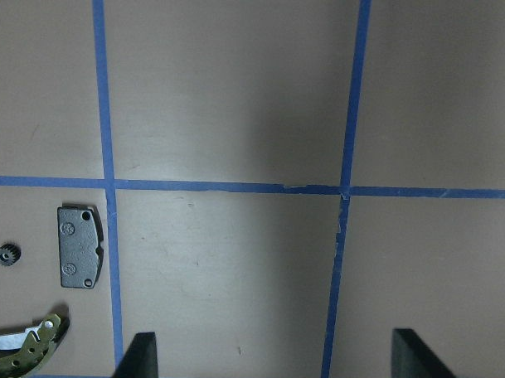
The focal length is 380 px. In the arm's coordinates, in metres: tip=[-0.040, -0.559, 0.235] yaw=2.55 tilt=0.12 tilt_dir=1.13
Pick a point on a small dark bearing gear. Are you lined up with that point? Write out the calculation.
Small dark bearing gear: pixel (6, 254)
Going straight down, the gripper lands at: (250, 202)
Gap right in the image ≈ -0.257 m
Gap up in the image ≈ -0.049 m
Image right, in the arm's axes = (cos(yaw), sin(yaw)) = (cos(2.55), sin(2.55)) = (-0.830, 0.558)
Image up, in the arm's axes = (-sin(yaw), cos(yaw)) = (-0.558, -0.830)
Move = gap right · image right + gap up · image up = -0.257 · (-0.830, 0.558) + (-0.049) · (-0.558, -0.830) = (0.241, -0.103) m
New position = tip + move = (-0.040, -0.559) + (0.241, -0.103) = (0.201, -0.662) m
Length of the move = √(0.241² + (-0.103)²) = 0.262 m
Lined up (within 0.02 m)? 0.262 ≥ 0.02, so no
